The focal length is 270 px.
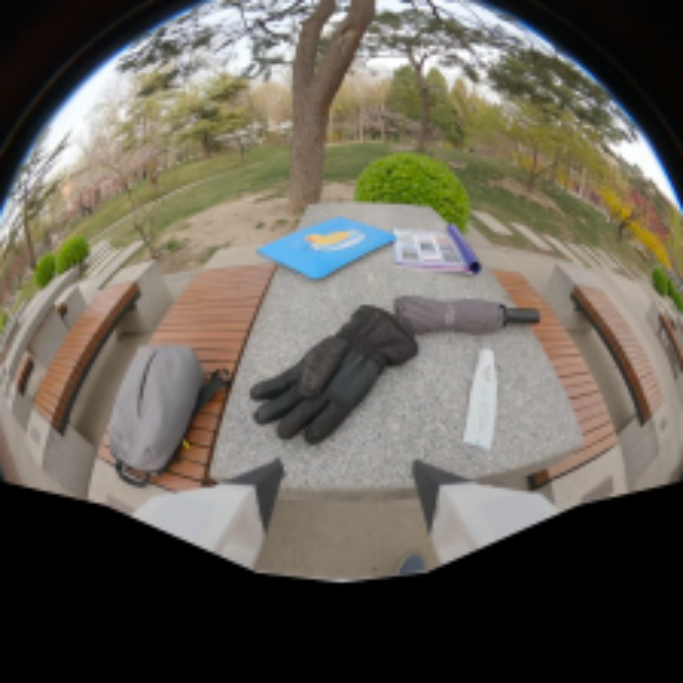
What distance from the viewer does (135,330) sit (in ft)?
5.313

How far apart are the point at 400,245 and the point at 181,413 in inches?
31.41

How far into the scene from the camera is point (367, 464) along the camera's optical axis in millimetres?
292

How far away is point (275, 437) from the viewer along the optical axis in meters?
0.321

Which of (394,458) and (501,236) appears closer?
(394,458)

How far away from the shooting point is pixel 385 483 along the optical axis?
0.274 m

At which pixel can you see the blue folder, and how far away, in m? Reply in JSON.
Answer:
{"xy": [324, 245], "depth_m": 0.673}

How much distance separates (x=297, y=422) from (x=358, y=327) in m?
0.177

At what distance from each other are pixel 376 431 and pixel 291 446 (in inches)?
4.31

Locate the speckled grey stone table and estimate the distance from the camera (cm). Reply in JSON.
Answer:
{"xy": [400, 400], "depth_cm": 35.8}

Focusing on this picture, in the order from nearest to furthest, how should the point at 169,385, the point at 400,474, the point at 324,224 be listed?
1. the point at 400,474
2. the point at 169,385
3. the point at 324,224

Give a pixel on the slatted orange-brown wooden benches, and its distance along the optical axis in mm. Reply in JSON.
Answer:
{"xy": [211, 318], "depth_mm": 1065}

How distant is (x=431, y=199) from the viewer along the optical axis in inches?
67.72

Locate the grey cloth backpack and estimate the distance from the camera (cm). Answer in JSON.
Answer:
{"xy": [157, 407], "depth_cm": 59.5}

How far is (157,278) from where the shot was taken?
1693 millimetres

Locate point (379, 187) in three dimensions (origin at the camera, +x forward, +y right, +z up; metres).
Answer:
(1.779, 0.290, 1.195)

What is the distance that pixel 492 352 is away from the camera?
40.1 cm

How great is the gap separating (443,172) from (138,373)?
2.316 m

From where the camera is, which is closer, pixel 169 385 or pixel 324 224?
pixel 169 385

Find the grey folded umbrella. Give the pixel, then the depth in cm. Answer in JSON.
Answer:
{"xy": [452, 315], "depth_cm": 44.3}

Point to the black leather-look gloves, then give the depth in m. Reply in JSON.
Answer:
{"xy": [333, 373], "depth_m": 0.344}

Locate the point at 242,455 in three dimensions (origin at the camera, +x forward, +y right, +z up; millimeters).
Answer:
(300, -125, -142)

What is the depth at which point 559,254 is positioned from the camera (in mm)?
2771
